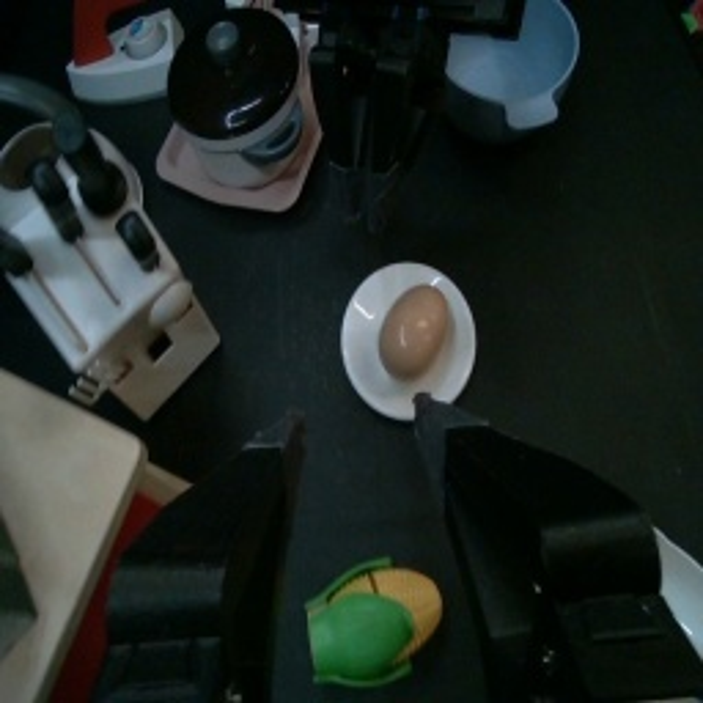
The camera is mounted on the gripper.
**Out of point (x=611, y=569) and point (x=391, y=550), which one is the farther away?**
point (x=391, y=550)

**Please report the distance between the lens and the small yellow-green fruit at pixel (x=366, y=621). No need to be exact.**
10 inches

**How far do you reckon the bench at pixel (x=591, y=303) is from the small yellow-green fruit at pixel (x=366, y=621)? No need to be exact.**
9 inches

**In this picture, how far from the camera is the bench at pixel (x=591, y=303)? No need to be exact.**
13 inches

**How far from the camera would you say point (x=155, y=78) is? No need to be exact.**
18 inches

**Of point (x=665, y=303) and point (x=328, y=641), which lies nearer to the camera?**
point (x=328, y=641)

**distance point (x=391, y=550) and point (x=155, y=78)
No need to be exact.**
17 inches

